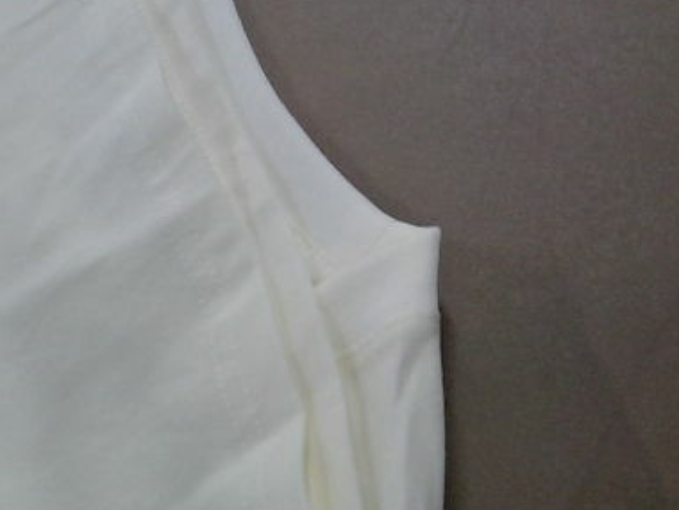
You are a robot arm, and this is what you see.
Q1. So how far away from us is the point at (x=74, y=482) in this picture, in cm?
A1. Its depth is about 21.1 cm.

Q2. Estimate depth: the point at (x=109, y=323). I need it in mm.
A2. 225 mm.

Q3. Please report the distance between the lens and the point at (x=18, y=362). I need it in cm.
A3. Maybe 22.7 cm.

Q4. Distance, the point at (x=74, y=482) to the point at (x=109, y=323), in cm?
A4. The distance is about 4.3 cm.

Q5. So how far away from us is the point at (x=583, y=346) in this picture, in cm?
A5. It's roughly 19.9 cm from the lens.

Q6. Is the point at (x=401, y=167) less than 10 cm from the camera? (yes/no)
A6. no

